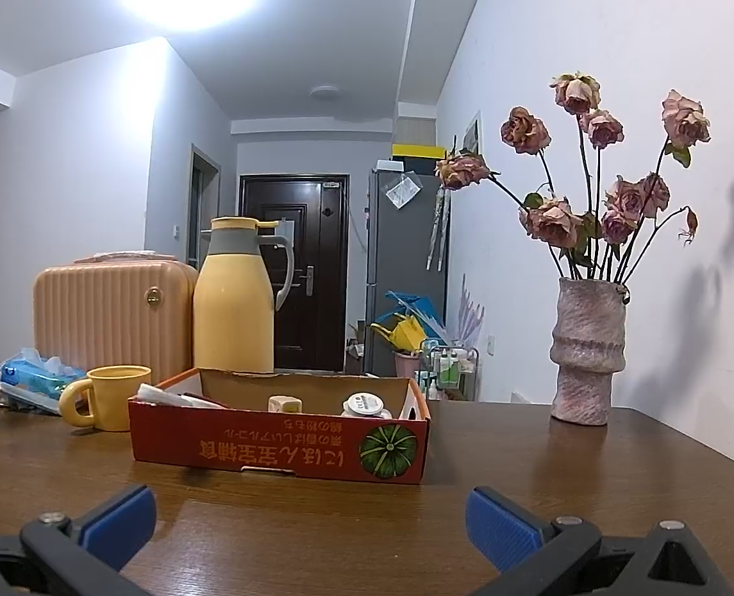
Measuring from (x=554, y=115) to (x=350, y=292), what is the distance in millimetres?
3807

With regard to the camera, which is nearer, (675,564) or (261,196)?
(675,564)

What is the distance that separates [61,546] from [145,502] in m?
0.048

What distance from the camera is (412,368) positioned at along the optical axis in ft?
9.500

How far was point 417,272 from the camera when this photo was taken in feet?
11.075

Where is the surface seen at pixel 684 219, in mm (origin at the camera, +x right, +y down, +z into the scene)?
(601, -173, 750)

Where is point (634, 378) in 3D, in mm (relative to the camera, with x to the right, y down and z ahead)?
(588, 149, 915)

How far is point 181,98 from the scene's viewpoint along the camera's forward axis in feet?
10.936

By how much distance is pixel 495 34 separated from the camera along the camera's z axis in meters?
1.970

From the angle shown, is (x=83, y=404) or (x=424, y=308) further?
(x=424, y=308)

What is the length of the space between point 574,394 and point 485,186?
178.4 cm

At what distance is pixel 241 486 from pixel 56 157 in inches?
133.71

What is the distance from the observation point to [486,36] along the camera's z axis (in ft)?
6.997

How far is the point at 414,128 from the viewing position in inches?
157.96

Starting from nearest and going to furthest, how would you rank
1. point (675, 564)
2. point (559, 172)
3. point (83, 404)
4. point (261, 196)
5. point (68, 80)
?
point (675, 564) → point (83, 404) → point (559, 172) → point (68, 80) → point (261, 196)

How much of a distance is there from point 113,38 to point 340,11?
5.244 ft

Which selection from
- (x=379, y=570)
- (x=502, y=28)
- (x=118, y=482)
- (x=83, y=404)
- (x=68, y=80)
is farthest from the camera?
(x=68, y=80)

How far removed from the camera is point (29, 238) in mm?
2812

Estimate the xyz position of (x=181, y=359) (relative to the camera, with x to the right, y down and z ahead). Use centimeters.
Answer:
(-31.0, 9.7, 75.2)

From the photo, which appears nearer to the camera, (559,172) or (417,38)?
(559,172)

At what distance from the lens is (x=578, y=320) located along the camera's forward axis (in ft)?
2.419

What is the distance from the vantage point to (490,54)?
211.3cm

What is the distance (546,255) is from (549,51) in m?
0.705
